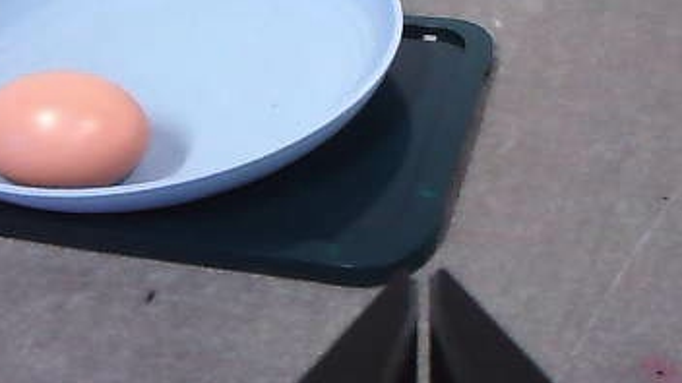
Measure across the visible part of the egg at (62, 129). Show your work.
Physical size ≈ 4.1 cm
Opposite edges: (62, 72), (62, 186)
Size in the image = 186 − 72 = 114 px
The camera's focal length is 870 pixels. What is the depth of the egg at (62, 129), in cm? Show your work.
Depth = focal length × physical size ÷ size in the image = 870 × 4.1 ÷ 114 = 31.3 cm
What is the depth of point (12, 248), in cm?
30.4
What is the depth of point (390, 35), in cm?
35.5
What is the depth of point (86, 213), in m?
0.308
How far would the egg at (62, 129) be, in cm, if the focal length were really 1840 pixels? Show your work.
Depth = focal length × physical size ÷ size in the image = 1840 × 4.1 ÷ 114 = 66.2 cm
